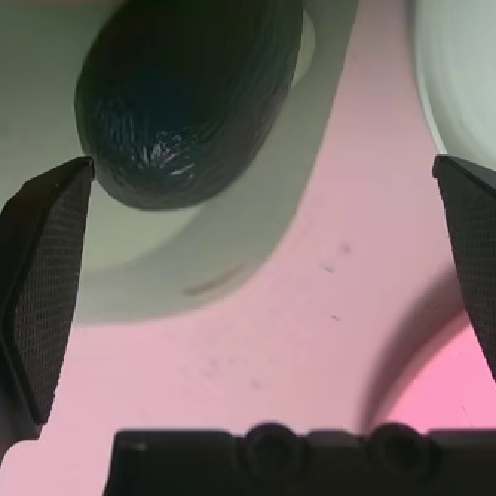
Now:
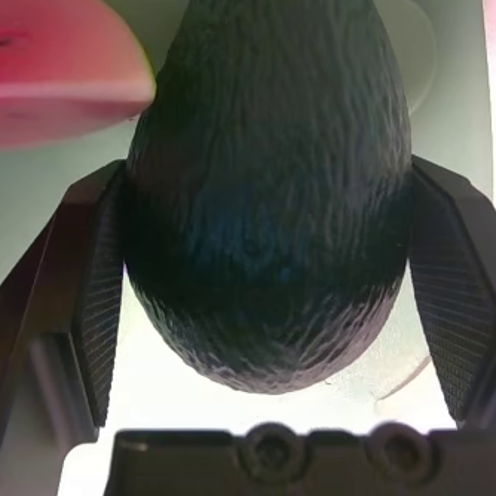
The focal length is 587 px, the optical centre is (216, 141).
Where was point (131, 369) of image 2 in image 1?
hidden
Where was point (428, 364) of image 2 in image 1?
[234, 280]
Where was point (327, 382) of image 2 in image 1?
[159, 272]
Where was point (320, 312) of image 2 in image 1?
[199, 168]
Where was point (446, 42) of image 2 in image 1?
[322, 53]
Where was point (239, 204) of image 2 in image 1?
[176, 78]
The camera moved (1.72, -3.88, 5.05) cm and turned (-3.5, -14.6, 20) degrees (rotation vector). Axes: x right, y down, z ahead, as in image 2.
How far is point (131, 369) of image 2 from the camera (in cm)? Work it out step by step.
In image 1: hidden, so can't triangulate
Estimated depth ≈ 16.7 cm
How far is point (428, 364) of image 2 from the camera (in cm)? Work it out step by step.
In image 1: (234, 280)
Lens distortion: small
Corrected for the turn = (234, 280) rotated by (3.5, 14.6, -20) degrees = (427, 208)
Parallax in y = 208 - 364 = -156 px
Pixels from centre = 208 - 141 = 67 px
Depth = (focal length × move down - pixels from centre × move ahead) / parallax = (587 × (-3.88) - 67 × 5.05) / (-156) = (-2277.56 - 338.35) / (-156) = -2615.91 / (-156) = 16.8 cm
